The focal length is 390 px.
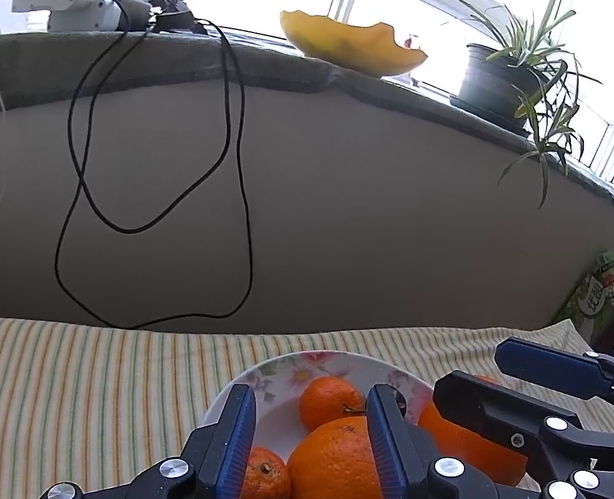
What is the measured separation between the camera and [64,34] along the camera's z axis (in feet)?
0.89

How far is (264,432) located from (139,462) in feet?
0.24

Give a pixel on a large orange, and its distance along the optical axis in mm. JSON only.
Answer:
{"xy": [338, 488], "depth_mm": 136}

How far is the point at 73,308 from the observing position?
1.367 ft

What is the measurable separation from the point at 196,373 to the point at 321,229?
272 mm

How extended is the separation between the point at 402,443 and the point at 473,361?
274mm

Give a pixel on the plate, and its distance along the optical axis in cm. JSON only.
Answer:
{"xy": [277, 414], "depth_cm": 20.6}

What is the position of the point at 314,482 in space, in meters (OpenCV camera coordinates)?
(0.003, 0.098, 0.141)

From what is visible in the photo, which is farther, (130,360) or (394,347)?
(394,347)

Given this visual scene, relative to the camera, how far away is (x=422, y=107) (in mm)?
415

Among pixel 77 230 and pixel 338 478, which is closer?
pixel 338 478

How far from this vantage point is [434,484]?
6.6cm

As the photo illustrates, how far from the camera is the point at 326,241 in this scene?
1.578 feet

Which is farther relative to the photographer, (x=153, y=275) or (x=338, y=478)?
(x=153, y=275)

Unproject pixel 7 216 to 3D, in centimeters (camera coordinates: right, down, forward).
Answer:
(-32.9, -4.9, 33.1)

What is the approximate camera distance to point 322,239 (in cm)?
47.8

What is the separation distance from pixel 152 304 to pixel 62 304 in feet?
0.40

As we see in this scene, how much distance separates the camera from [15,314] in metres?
0.39

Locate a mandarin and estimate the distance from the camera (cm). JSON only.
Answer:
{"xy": [266, 484], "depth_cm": 13.2}

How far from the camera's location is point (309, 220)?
0.46 meters
